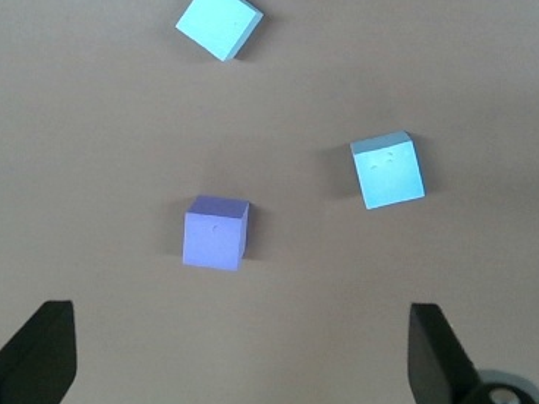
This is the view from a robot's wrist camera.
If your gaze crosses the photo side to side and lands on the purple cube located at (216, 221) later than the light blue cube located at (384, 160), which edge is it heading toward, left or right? Left.
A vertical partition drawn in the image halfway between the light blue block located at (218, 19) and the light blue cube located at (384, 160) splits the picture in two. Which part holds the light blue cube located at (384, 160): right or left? Right.
